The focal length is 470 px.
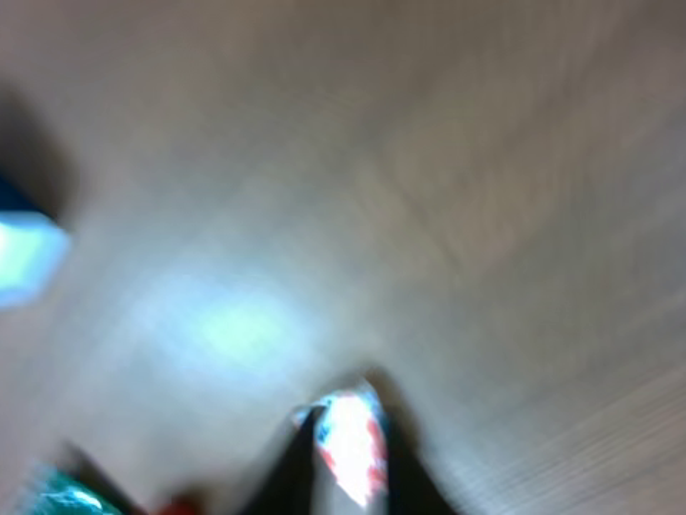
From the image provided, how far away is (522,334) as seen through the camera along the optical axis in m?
0.288

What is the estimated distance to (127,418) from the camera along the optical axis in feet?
1.306

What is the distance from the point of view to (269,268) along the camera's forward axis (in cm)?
32.8

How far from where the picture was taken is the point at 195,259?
0.344 metres

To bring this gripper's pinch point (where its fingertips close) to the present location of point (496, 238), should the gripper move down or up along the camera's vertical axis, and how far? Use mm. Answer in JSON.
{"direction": "up", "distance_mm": 46}

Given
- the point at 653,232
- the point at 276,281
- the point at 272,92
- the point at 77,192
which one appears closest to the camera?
the point at 653,232

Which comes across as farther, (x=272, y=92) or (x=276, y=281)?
(x=276, y=281)

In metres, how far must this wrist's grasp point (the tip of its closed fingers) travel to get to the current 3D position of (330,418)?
0.226

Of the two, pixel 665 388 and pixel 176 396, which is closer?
pixel 665 388

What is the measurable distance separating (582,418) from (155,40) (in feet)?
1.230

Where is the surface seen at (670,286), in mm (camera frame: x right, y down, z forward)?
(187, 17, 259)

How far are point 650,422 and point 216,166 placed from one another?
32.4cm

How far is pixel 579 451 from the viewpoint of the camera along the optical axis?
0.294 metres

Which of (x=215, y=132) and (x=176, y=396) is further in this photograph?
(x=176, y=396)

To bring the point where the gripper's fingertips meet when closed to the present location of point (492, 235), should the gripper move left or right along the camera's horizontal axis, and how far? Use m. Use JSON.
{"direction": "right", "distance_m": 0.090}

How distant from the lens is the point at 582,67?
9.77 inches

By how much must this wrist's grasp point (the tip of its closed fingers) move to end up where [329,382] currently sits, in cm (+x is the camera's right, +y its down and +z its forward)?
(-1.1, 5.6, 24.0)

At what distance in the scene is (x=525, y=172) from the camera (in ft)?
0.879

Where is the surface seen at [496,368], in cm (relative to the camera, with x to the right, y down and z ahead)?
(9.9, 7.2, 29.8)

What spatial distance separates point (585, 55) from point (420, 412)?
24.1 centimetres

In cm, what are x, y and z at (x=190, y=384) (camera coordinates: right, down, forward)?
(-12.1, 10.1, 37.1)

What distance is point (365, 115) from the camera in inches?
11.28

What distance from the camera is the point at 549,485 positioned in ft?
1.000

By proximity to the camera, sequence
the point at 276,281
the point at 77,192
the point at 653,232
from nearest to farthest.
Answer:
the point at 653,232
the point at 276,281
the point at 77,192

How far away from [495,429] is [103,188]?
13.09 inches

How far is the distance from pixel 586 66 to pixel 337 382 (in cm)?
25.1

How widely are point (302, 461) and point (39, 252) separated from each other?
15.14 inches
